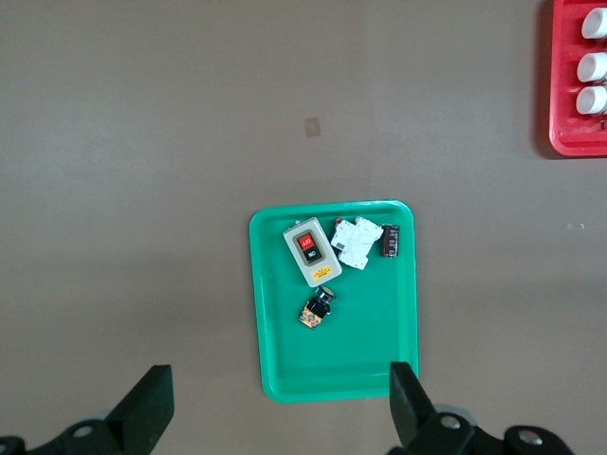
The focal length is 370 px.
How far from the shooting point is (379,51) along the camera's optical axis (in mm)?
583

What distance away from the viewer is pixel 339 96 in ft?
1.934

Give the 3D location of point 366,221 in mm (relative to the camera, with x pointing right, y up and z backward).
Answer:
(95, 16, -582)

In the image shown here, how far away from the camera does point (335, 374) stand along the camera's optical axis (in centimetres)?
64.1

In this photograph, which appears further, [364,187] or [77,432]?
[364,187]

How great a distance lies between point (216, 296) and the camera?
0.624 meters

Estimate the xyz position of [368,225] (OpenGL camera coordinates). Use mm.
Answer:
(98, 10, -582)

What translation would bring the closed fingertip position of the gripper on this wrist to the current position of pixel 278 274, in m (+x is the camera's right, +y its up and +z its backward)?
(-0.037, -0.009, -0.453)

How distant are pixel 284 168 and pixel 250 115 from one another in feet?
0.327

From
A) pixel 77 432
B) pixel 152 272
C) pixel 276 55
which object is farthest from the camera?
pixel 152 272

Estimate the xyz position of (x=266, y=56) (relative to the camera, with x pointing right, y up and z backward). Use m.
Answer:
(-0.063, 0.278, -0.580)

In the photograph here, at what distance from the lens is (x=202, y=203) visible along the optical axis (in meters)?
0.606

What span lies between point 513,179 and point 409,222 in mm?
196

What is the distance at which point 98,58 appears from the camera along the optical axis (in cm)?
57.6

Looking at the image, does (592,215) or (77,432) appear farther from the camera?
(592,215)

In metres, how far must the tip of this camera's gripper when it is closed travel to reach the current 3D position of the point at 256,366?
0.511

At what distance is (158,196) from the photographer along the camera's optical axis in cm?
60.3

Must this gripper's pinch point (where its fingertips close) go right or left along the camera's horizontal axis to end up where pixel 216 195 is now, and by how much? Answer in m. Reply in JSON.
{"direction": "left", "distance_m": 0.137}

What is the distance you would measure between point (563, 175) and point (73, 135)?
2.663 ft

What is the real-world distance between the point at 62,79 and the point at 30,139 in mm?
111

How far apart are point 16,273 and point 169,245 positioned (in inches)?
10.38

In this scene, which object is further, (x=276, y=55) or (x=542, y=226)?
(x=542, y=226)

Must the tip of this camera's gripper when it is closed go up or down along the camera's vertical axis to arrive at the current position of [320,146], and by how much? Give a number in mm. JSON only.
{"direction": "up", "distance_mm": 201}

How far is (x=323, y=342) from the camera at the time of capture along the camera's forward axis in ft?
2.081

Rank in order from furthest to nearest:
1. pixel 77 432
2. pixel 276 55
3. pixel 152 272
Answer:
pixel 152 272 → pixel 276 55 → pixel 77 432

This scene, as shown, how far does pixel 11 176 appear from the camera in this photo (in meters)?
0.595

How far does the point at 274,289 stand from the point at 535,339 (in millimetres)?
468
